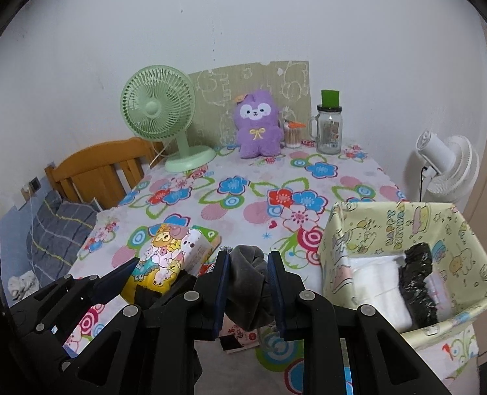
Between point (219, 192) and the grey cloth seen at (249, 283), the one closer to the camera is the grey cloth seen at (249, 283).
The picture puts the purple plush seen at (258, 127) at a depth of 54.6 cm.
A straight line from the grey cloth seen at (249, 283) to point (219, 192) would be 34.4 cm long.
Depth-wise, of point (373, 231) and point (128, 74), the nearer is point (373, 231).
